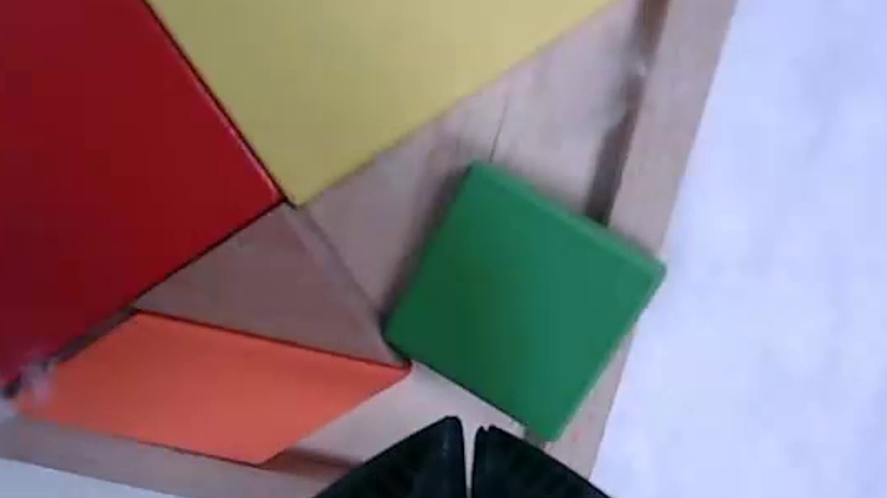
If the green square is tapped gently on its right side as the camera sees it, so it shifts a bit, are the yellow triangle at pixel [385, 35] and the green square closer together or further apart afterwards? closer together
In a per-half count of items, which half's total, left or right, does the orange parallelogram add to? left
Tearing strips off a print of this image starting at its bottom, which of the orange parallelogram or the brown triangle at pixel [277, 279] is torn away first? the orange parallelogram
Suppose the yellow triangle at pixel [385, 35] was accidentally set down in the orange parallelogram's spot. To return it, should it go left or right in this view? right
